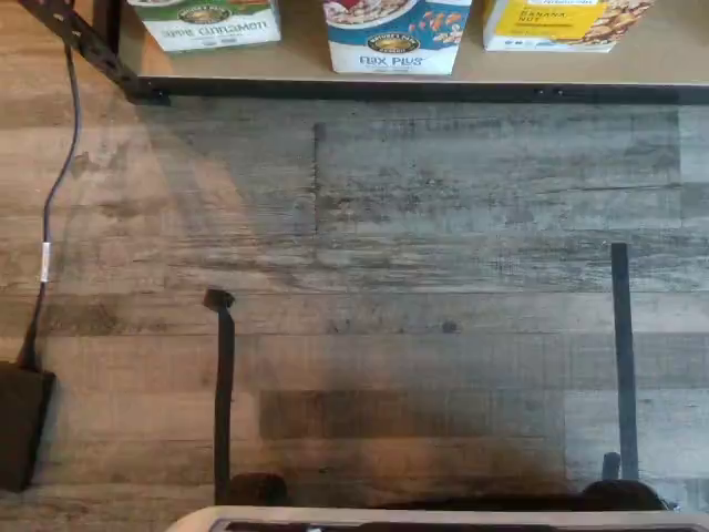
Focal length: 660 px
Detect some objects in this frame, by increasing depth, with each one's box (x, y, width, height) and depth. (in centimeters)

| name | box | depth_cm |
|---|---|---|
| blue cereal box | [323, 0, 149, 75] | 61.4 |
| black power adapter | [0, 45, 81, 447] | 77.3 |

